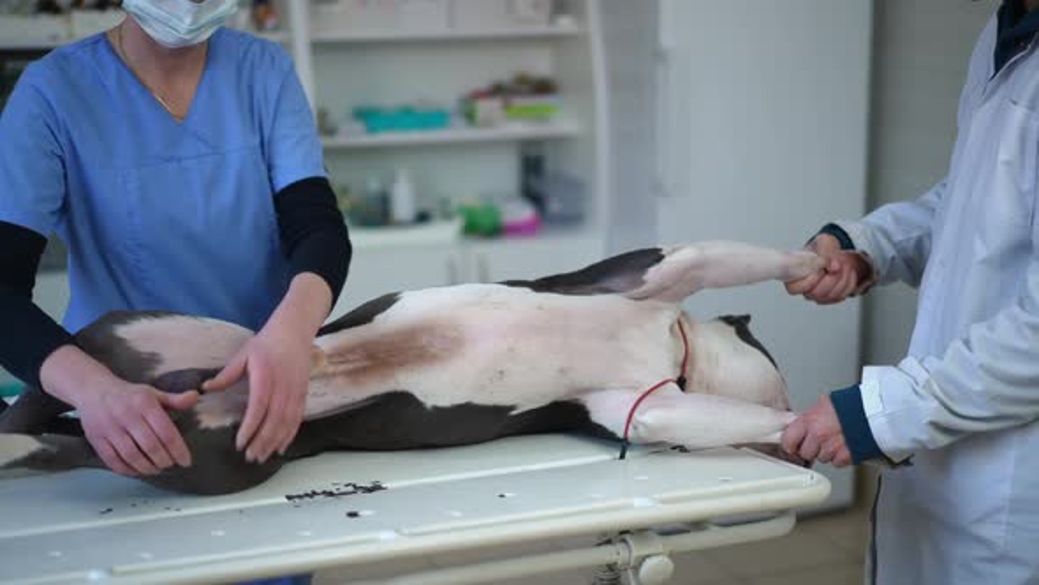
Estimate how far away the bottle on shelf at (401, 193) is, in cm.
344.5
